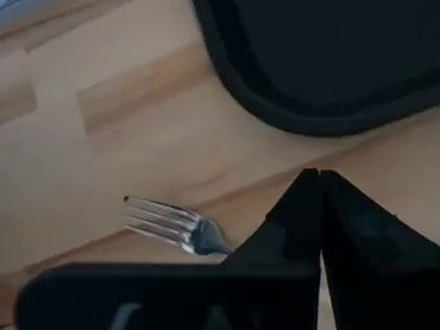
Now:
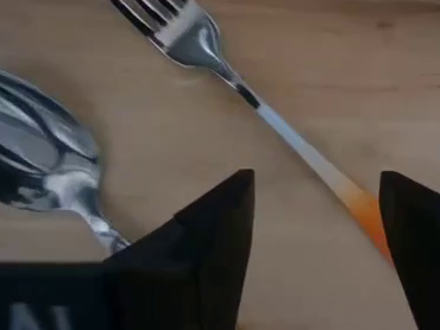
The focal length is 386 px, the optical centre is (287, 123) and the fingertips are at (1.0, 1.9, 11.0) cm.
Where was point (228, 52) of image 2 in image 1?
[228, 236]
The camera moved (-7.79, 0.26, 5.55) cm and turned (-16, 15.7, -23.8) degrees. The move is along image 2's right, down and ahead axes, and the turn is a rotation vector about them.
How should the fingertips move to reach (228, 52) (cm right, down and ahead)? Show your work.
Match in image 1: (228, 236)
Lens distortion: small
With the camera's turn undone = (228, 236) rotated by (16, -15.7, 23.8) degrees = (96, 75)
Disparity in x = 96 - 228 = -132 px
Pixels from centre = 96 - 287 = -191 px
Depth = (focal length · move right - pixels from centre · move ahead) / disparity = (386 · (-7.79) - (-191) · 5.55) / (-132) = (-3006.94 - (-1060.05)) / (-132) = -1946.89 / (-132) = 14.7 cm
Right of the camera = (x - centre x) · depth / focal length = (228 - 287) · 14.7 / 386 = -2.2 cm
Down from the camera = (y - centre y) · depth / focal length = (52 - 123) · 14.7 / 386 = -2.7 cm
Offset = (right, down, depth) - fingertips = (-2.2, -2.7, 14.7) - (1.0, 1.9, 11.0) = (-3.2, -4.6, 3.7) cm
Would closing now pinch that exact spot? no
